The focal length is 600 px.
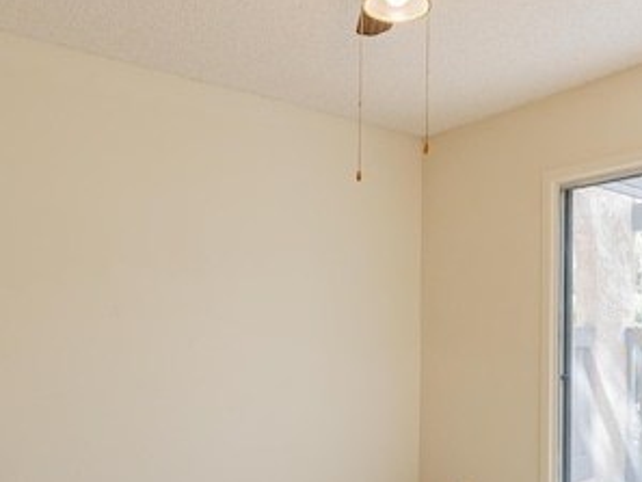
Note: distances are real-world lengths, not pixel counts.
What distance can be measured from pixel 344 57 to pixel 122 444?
6.66 ft

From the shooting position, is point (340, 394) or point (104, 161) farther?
point (340, 394)

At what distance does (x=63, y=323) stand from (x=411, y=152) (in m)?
2.25

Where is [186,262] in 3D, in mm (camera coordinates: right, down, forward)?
(-641, 124, 3013)

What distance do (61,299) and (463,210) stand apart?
2188 mm

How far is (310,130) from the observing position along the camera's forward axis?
3.46m

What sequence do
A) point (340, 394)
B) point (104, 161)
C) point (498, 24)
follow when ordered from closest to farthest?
1. point (498, 24)
2. point (104, 161)
3. point (340, 394)

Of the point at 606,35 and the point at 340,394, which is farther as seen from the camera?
the point at 340,394

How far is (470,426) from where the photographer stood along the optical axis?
10.8ft

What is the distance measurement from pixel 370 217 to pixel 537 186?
1.00m

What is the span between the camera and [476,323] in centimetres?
335

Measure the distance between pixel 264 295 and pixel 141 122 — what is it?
102 centimetres

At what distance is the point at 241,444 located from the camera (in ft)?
9.96

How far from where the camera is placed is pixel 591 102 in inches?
114

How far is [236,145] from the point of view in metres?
3.22

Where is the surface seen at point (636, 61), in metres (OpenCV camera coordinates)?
(1.42, -0.79, 2.65)

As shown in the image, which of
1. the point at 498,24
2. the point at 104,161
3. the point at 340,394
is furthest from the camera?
the point at 340,394

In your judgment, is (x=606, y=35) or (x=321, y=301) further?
(x=321, y=301)

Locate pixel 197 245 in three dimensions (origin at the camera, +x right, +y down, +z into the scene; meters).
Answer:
(-0.59, 0.04, 3.05)

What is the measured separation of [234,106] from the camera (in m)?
3.23

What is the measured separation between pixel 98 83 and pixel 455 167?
1967 mm

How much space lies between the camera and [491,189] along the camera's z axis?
3.36 m

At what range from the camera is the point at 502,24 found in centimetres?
241
